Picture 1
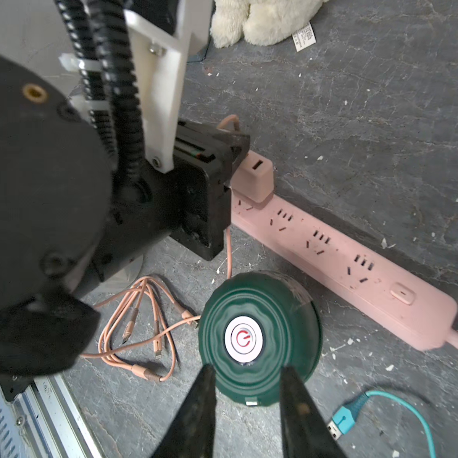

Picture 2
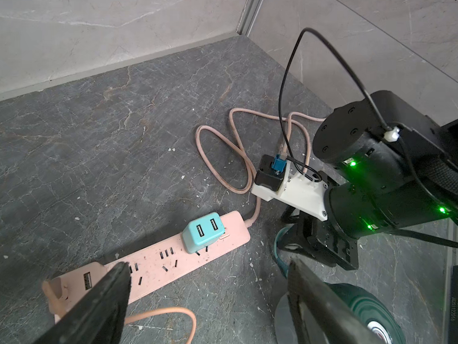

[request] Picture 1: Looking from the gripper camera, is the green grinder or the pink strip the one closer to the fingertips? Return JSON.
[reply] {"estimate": "green grinder"}
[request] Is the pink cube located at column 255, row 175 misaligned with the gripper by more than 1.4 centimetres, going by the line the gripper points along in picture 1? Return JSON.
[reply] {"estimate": true}
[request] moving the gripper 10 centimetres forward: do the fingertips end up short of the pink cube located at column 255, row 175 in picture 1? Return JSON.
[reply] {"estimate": true}
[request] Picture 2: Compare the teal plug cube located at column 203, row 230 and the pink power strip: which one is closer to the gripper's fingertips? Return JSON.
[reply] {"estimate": "teal plug cube"}
